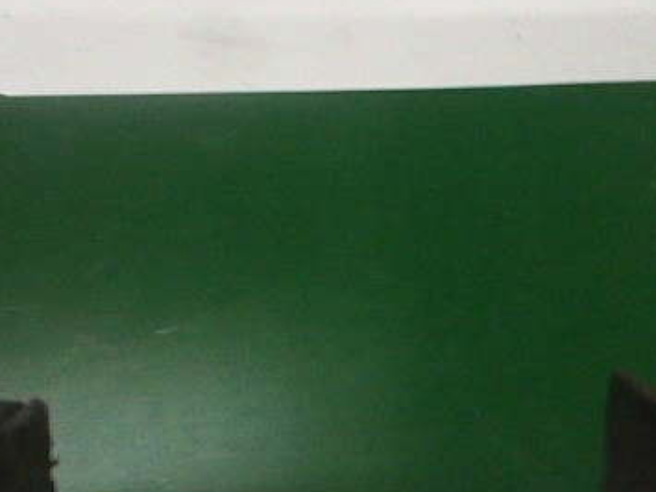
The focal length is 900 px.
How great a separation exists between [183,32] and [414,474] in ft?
0.690

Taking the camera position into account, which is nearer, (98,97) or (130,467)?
(130,467)

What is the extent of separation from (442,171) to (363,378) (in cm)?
7.8

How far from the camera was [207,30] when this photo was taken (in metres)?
0.384

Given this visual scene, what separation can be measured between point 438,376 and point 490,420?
0.069ft

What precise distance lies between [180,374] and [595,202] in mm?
153

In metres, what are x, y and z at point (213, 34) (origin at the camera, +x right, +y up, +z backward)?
(-0.048, 0.089, -0.384)

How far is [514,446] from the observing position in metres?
0.284

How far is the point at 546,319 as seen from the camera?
0.298 metres

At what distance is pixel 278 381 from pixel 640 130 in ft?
0.523

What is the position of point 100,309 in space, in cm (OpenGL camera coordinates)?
(-6.9, -1.9, -27.6)

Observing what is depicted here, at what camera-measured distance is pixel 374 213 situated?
30.1cm

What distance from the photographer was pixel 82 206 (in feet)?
0.937

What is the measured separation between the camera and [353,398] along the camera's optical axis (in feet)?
0.919

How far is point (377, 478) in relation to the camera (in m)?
0.274

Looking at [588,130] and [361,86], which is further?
[361,86]

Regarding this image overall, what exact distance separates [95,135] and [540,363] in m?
0.162

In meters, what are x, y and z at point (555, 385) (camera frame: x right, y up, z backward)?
(0.073, -0.045, -0.291)

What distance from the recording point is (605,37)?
1.351 feet

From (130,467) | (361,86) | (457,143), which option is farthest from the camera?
(361,86)

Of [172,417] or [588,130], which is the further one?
[588,130]

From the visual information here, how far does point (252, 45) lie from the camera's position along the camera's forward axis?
1.263 feet

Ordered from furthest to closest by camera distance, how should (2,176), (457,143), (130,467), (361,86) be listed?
(361,86) → (457,143) → (2,176) → (130,467)
